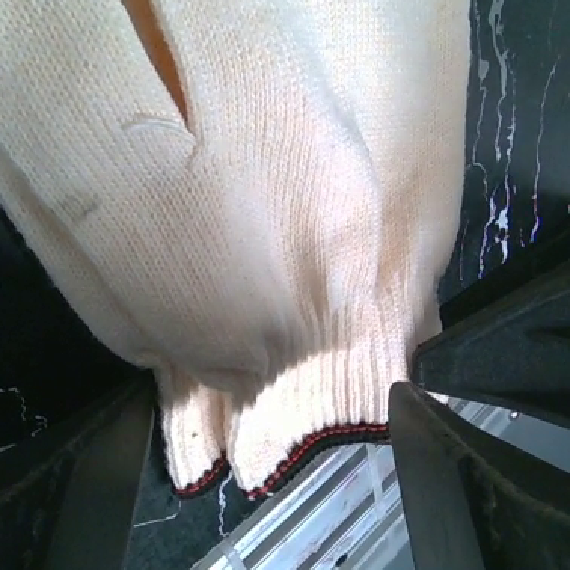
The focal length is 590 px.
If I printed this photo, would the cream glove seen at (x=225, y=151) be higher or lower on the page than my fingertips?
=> higher
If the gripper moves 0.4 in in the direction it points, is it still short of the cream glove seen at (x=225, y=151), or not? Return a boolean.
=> true
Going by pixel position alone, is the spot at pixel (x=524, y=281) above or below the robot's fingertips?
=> above
